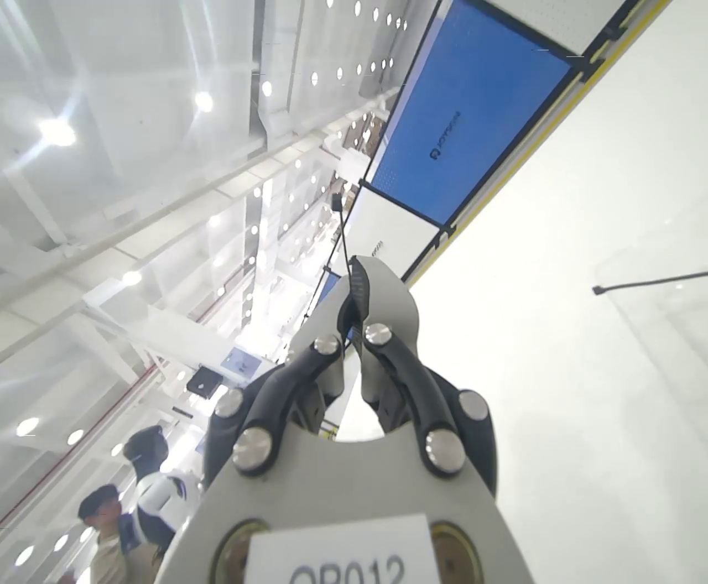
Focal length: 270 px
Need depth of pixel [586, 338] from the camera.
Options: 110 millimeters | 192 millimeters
192 millimeters
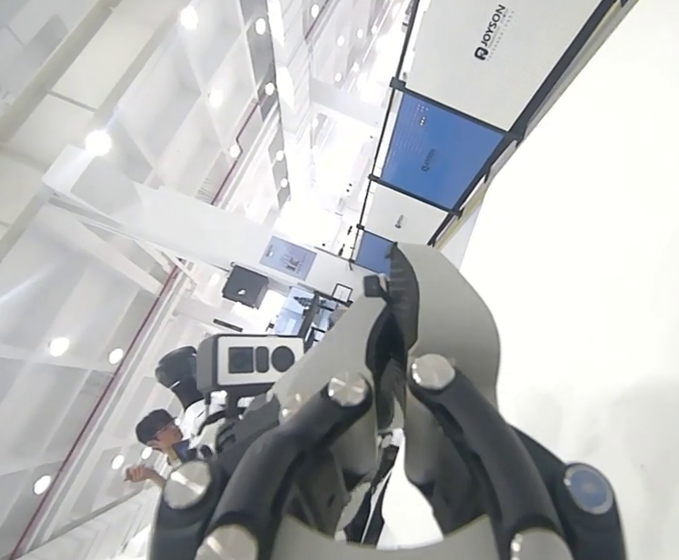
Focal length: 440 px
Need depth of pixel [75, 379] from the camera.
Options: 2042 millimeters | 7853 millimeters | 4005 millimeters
7853 millimeters
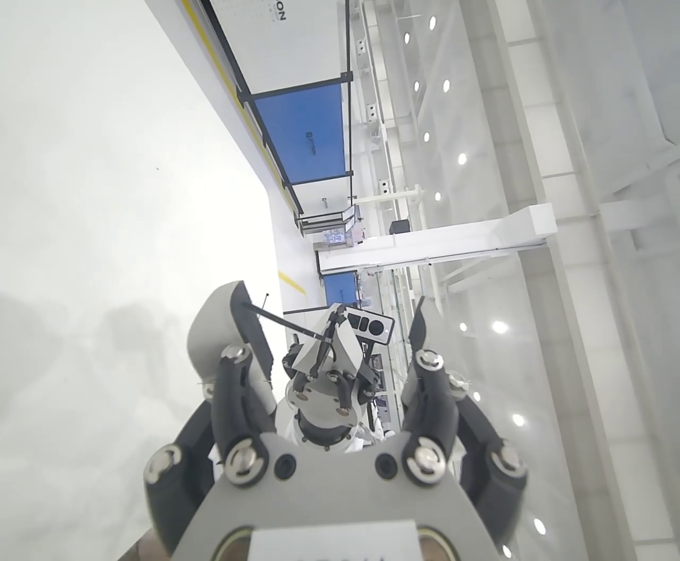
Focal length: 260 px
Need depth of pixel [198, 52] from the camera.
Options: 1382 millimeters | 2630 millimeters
1382 millimeters
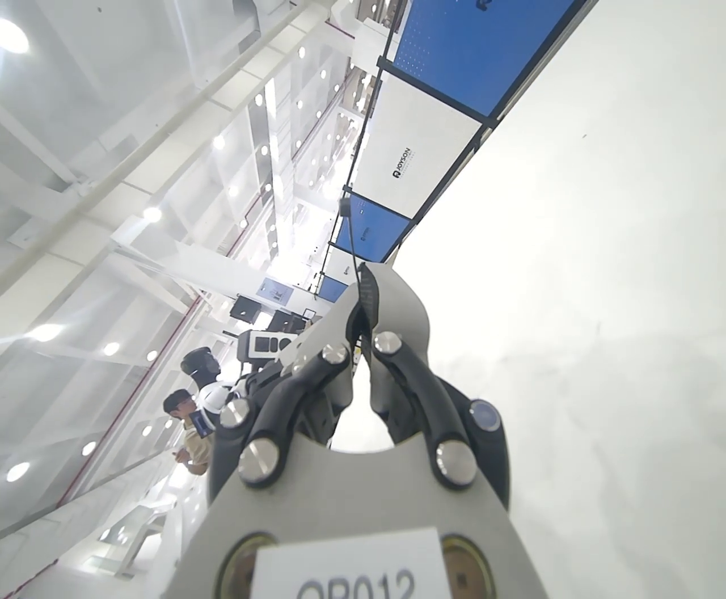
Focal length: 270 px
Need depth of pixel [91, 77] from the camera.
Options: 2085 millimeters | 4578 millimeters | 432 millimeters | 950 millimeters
4578 millimeters
